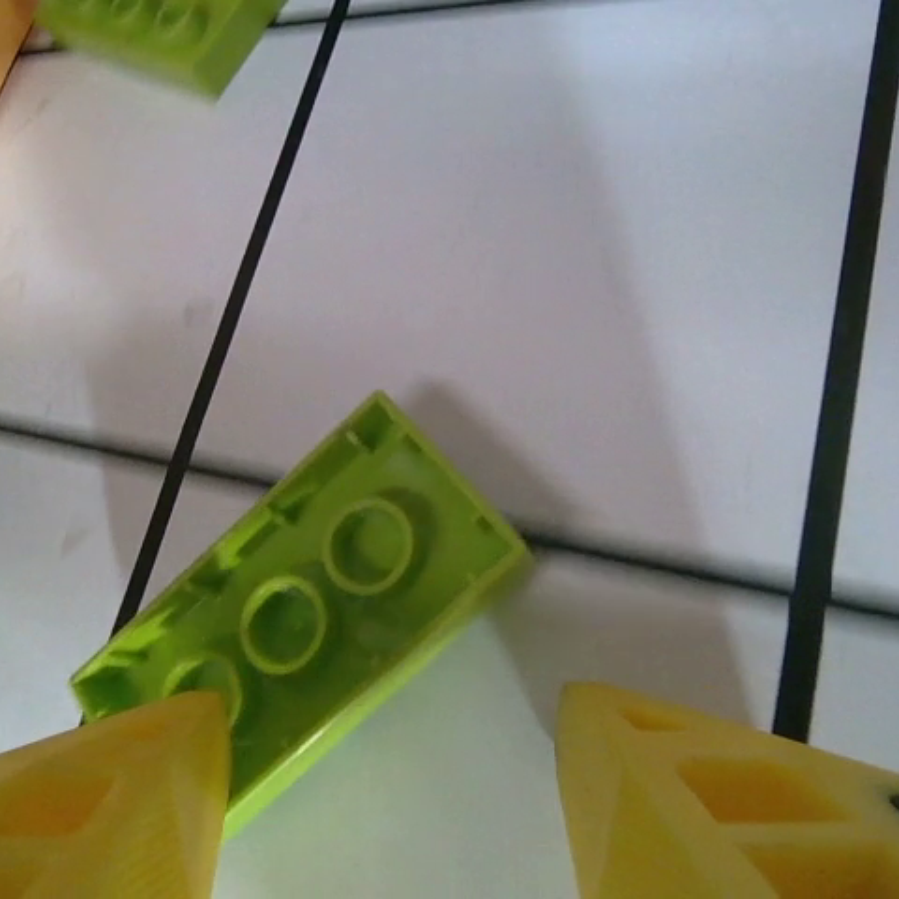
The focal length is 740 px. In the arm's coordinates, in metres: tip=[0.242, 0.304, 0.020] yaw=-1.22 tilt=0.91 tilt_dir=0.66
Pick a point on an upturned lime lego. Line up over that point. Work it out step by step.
Upturned lime lego: pixel (319, 618)
Going straight down, the gripper lands at: (419, 732)
Error right in the image ≈ -0.007 m
Error up in the image ≈ 0.014 m
Image right, in the arm's axes = (cos(yaw), sin(yaw)) = (cos(-1.22), sin(-1.22)) = (0.344, -0.939)
Image up, in the arm's axes = (-sin(yaw), cos(yaw)) = (0.939, 0.344)
Move = error right × image right + error up × image up = -0.007 × (0.344, -0.939) + 0.014 × (0.939, 0.344) = (0.011, 0.011) m
Target = tip + move = (0.242, 0.304) + (0.011, 0.011) = (0.253, 0.315) m
Length of the move = √(0.011² + 0.011²) = 0.016 m
Lined up before the move (within 0.02 m)? 0.016 < 0.02, so yes
